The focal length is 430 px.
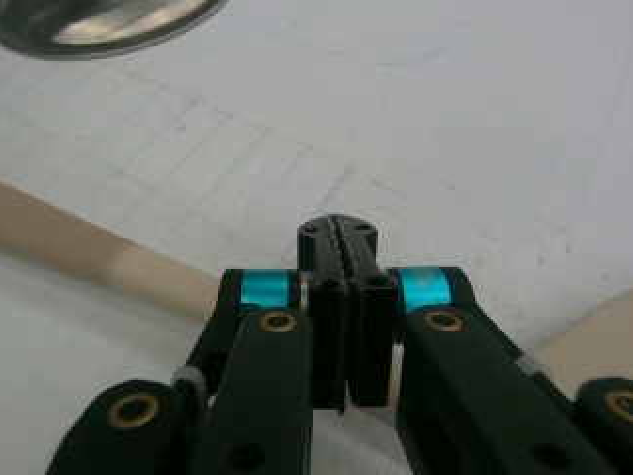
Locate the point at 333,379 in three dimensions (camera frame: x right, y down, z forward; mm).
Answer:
(3, 26, 78)

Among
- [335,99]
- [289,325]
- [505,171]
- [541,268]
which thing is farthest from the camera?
[335,99]

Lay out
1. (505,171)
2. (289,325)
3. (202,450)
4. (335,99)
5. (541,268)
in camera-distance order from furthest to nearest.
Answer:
(335,99), (505,171), (541,268), (289,325), (202,450)

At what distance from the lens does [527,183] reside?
0.155m

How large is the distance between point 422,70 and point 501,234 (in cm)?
8.8

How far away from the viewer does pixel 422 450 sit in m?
0.067

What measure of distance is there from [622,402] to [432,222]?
0.094 metres

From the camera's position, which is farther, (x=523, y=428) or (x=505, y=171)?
(x=505, y=171)

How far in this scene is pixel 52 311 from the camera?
0.427ft

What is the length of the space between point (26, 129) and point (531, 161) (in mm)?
205

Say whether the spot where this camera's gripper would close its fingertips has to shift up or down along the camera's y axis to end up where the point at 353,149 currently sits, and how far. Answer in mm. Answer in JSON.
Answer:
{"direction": "up", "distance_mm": 42}

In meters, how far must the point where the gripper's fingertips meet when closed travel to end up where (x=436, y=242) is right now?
0.048

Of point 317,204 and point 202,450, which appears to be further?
point 317,204

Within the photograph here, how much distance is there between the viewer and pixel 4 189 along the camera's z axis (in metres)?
0.152

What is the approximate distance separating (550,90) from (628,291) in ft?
0.301

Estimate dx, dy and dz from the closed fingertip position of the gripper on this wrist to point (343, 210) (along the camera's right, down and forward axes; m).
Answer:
(0.008, -0.018, 0.038)

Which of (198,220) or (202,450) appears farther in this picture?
(198,220)

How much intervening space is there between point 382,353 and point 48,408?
0.321 ft

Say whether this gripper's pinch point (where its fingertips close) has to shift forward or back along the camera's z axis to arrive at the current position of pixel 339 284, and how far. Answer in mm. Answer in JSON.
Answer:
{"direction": "back", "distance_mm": 33}

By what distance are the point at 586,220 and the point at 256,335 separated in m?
0.127

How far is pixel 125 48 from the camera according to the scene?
0.670ft

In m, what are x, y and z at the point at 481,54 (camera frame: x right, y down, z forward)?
(0.073, -0.082, 0.196)

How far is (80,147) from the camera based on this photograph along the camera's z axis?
6.71 inches

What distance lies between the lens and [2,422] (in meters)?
0.112

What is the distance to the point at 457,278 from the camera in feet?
0.274

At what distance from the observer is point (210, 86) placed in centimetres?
19.0

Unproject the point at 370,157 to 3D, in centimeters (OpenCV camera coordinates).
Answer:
(2.0, -3.0, 16.4)
